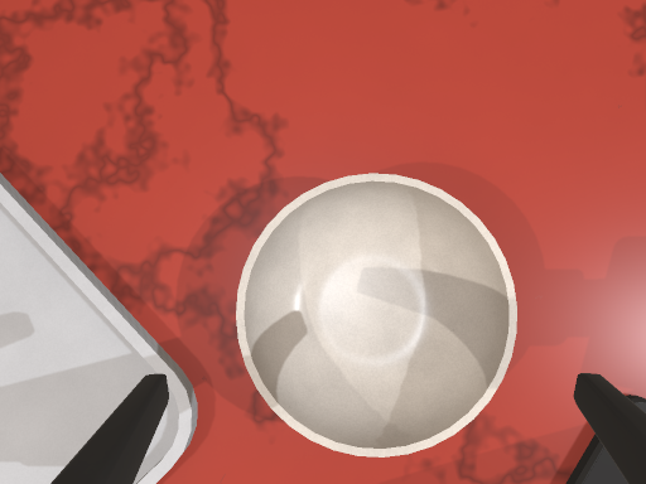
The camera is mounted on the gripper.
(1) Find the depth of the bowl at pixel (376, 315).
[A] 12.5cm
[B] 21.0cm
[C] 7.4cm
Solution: [B]
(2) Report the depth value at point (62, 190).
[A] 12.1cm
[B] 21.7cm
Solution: [B]
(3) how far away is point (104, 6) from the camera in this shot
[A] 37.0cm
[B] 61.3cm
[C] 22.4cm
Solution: [C]
